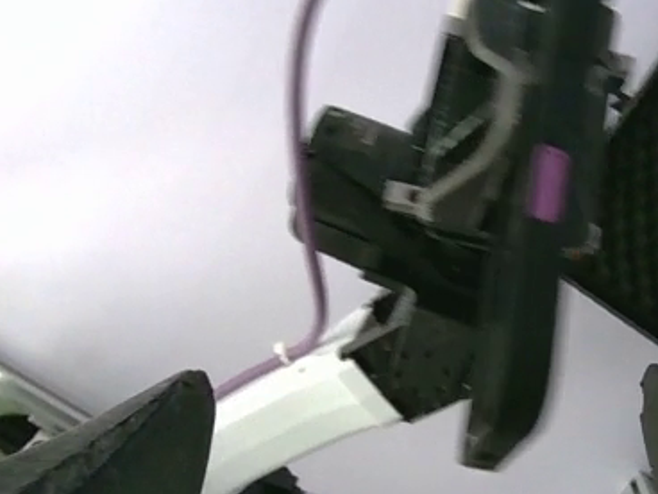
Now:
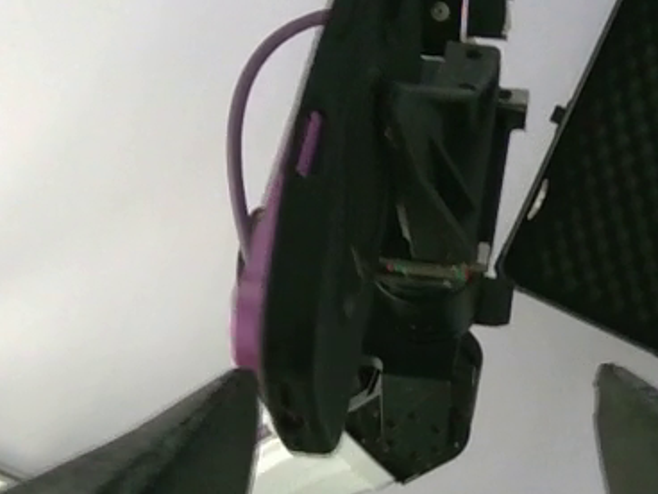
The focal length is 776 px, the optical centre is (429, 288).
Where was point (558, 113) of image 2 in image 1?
[623, 101]
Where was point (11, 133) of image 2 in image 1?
[64, 25]
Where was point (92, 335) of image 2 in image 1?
[114, 243]
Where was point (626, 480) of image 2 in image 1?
on the gripper
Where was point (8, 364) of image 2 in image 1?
[24, 258]
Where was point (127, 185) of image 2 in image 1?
[174, 98]
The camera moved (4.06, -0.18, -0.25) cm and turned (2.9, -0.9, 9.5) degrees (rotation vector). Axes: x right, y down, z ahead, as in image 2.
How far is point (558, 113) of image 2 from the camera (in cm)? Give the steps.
Match in image 1: (623, 101)
Lens distortion: small
Without the rotation = (623, 101) rotated by (-2.9, 0.9, -9.5) degrees = (603, 111)
Shift in x = 603 - 558 = 45 px
Pixels from centre = 603 - 429 = 174 px
Depth = (focal length · move right - pixels from centre · move ahead) / shift = (776 · 4.06 - 174 · (-0.25)) / 45 = (3150.56 - (-43.5)) / 45 = 3194.06 / 45 = 71.0 cm
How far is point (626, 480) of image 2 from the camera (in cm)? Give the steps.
Match in image 1: it moves with the camera, so can't triangulate
Estimated depth ≈ 12.3 cm
